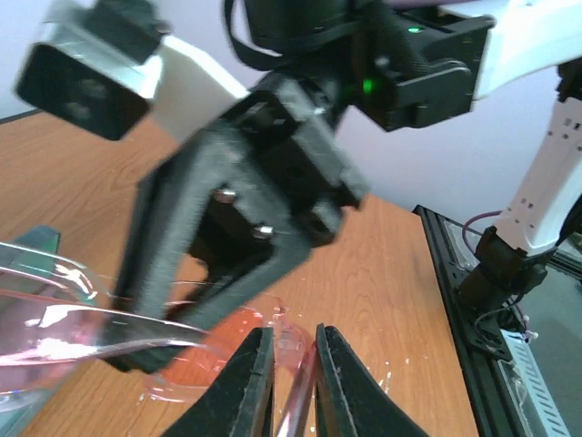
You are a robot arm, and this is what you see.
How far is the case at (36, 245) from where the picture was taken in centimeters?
26.6 cm
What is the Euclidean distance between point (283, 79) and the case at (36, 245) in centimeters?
24.2 cm
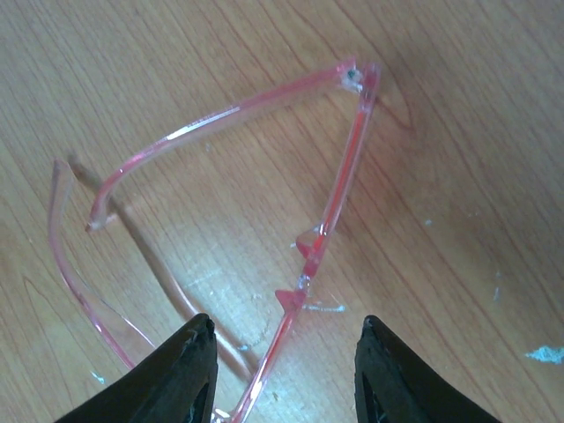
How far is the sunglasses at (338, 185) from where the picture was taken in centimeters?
14.2 cm
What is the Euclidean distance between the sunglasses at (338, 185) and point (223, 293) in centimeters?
7.1 cm
